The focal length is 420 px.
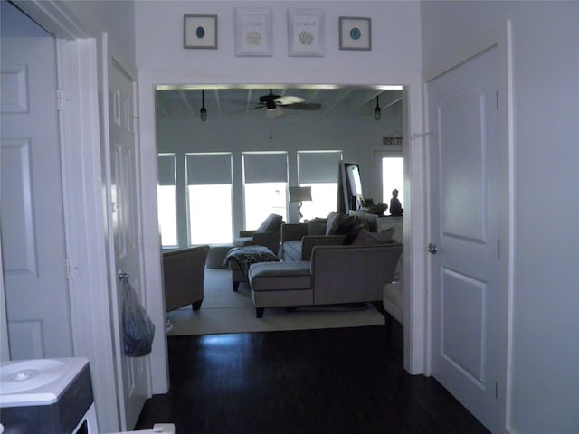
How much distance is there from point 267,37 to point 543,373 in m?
2.39

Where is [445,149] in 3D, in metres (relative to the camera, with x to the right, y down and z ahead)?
(0.96, -0.42, 2.62)

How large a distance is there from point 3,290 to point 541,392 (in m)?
2.17

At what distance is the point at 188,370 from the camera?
124 inches

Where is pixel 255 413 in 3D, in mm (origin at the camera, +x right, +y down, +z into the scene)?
(-202, 1171, 2521)

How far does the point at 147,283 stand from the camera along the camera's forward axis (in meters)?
2.76

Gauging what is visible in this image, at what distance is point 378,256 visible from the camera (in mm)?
4352

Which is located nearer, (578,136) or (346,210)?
(578,136)

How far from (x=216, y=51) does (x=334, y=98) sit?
174 inches

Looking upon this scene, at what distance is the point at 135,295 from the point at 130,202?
56 centimetres

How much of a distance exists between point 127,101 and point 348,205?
18.2 ft

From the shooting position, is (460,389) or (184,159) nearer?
(460,389)

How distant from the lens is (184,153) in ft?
26.3

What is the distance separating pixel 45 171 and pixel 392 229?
141 inches

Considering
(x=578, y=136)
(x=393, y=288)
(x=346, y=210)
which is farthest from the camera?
(x=346, y=210)

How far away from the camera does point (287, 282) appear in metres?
4.31

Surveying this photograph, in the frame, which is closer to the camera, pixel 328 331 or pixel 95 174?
pixel 95 174

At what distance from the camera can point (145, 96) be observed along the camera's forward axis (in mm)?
2695

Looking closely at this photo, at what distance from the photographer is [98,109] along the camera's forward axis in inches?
74.9

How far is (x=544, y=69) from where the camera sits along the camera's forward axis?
1.75 meters

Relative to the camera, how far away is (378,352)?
3439 millimetres

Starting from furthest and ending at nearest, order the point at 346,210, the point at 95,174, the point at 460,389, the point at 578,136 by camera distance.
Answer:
the point at 346,210, the point at 460,389, the point at 95,174, the point at 578,136

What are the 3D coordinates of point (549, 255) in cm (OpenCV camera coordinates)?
(108, 16, 175)
